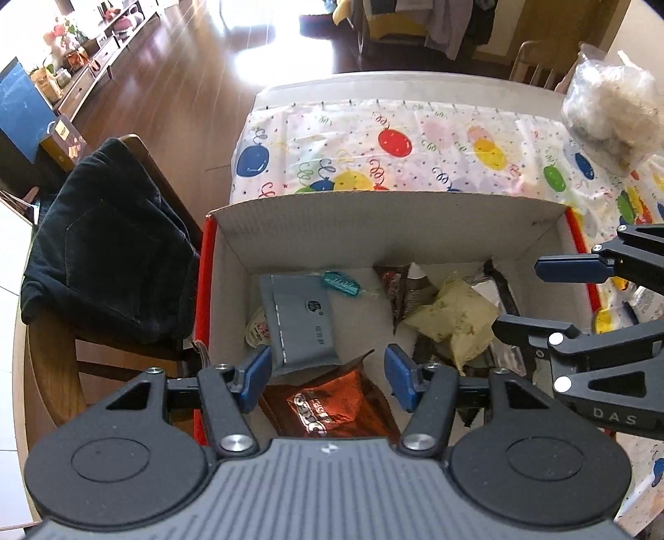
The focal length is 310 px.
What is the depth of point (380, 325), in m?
0.268
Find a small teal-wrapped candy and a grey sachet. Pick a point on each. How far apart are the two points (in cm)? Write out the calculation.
Small teal-wrapped candy: pixel (340, 283), depth ≈ 27.1 cm
Grey sachet: pixel (298, 320), depth ≈ 25.2 cm
Offset in the image plane ≈ 4.6 cm
Depth offset = 27.1 − 25.2 = 1.9 cm
Total distance = √(offset in the image plane² + depth offset²) = √(4.6² + 1.9²) = 5.0 cm
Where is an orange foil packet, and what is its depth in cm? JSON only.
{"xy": [332, 407], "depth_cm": 20.3}
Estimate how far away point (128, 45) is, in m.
2.081
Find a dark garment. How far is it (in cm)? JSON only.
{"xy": [107, 245], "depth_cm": 36.3}
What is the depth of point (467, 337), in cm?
21.5
